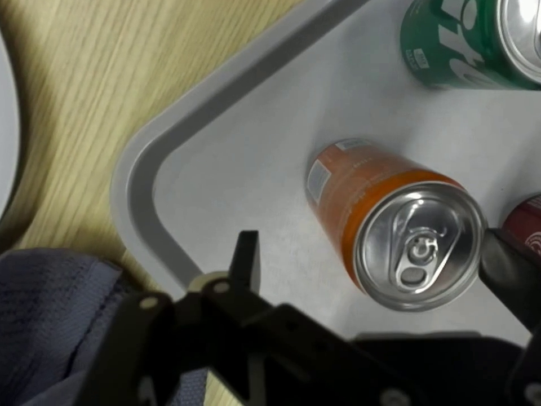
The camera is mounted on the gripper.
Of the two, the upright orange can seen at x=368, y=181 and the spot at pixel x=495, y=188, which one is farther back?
The spot at pixel x=495, y=188.

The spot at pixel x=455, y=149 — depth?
0.247 m.

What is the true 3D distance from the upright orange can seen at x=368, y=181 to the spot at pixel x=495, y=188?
0.136 m.

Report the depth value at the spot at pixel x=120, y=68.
0.240 m.

